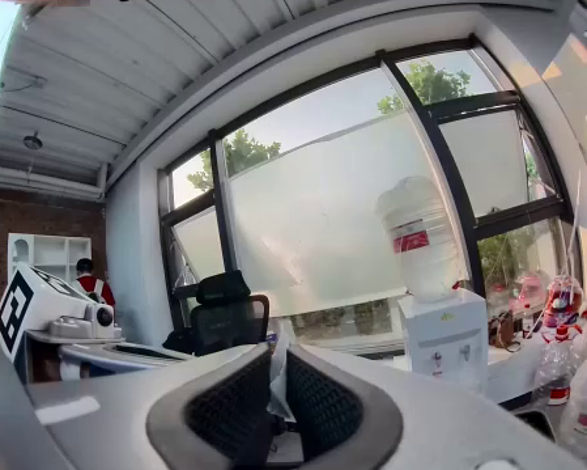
**Which sits closer to the camera, the spot at pixel (409, 147) or the spot at pixel (134, 269), in this frame?**
The spot at pixel (409, 147)

**camera to the spot at pixel (184, 291) distance pls
[m]**
1.81 m

**does the spot at pixel (132, 90) sit closer to the lens than the spot at pixel (280, 393) does**
No

**What is the depth value of the spot at pixel (255, 93), in m?**
1.49 m

**what depth is the spot at pixel (330, 265) at
[m]**
1.35 m

